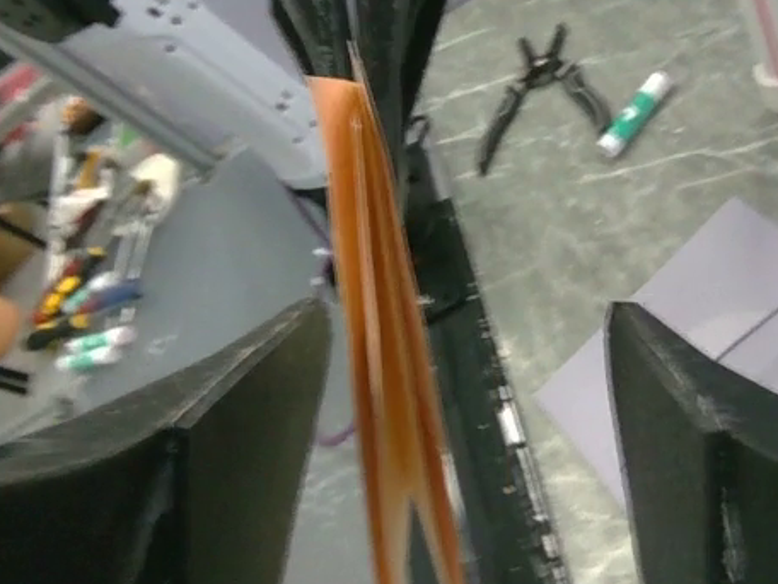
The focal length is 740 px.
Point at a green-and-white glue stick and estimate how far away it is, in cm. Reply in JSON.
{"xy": [656, 89], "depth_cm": 63.9}
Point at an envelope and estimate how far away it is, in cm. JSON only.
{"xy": [761, 303], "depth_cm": 52.1}
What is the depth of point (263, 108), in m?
0.52
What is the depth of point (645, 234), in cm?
59.3
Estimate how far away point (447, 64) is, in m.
0.81
